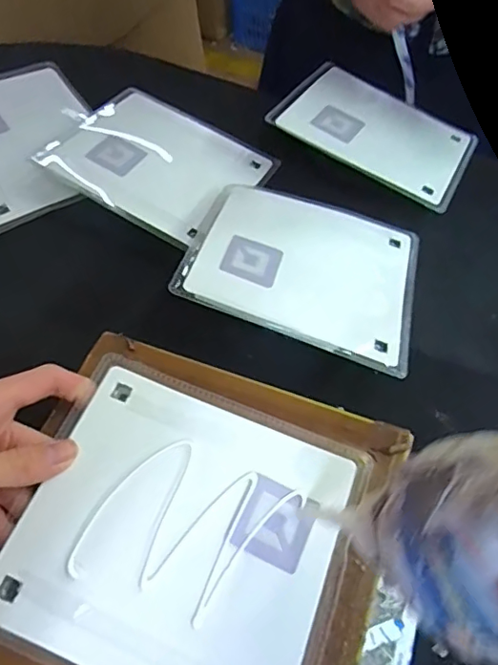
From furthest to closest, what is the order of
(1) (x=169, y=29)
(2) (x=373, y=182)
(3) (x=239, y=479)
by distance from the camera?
(1) (x=169, y=29), (2) (x=373, y=182), (3) (x=239, y=479)

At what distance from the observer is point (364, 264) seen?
420 millimetres

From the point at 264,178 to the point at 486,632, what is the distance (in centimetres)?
41.0

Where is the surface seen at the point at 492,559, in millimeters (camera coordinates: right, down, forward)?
(69, 64, 151)

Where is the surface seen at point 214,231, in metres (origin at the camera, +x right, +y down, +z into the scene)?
(-0.026, -0.076, 0.404)

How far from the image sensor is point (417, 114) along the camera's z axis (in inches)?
20.62

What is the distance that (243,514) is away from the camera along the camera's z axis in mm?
288

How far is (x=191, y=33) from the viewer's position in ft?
2.798

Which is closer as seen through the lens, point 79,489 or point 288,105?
point 79,489

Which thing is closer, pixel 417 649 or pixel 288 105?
pixel 417 649

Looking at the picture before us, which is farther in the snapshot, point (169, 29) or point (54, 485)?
point (169, 29)

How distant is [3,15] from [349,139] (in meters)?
0.480

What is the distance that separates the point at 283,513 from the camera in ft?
0.952

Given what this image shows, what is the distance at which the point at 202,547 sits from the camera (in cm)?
27.7

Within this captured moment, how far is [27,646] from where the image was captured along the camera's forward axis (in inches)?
9.99

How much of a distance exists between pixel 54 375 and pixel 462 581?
234 mm

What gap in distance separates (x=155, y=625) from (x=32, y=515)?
0.085m

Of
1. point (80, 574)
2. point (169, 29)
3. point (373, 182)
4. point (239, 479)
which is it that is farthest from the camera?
point (169, 29)

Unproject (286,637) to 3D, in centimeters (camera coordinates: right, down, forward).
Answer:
(1.8, 14.8, 25.9)

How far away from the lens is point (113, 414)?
31.1cm

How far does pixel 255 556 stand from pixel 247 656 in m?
0.045

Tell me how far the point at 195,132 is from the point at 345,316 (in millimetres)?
243

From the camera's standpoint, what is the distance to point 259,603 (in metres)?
0.267
